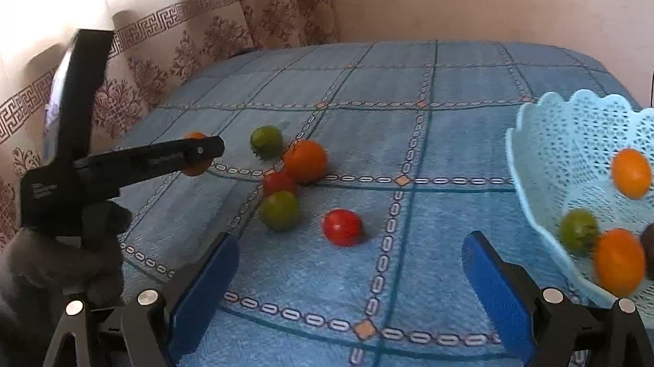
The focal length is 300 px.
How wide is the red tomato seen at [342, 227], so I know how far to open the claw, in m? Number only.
0.028
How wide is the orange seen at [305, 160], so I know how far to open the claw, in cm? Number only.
3.9
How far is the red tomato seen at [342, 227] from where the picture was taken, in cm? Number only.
19.2
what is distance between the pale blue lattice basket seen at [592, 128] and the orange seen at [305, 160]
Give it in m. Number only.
0.258
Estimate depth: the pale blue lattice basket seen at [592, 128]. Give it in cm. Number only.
19.3
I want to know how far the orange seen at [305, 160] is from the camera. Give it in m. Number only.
0.250
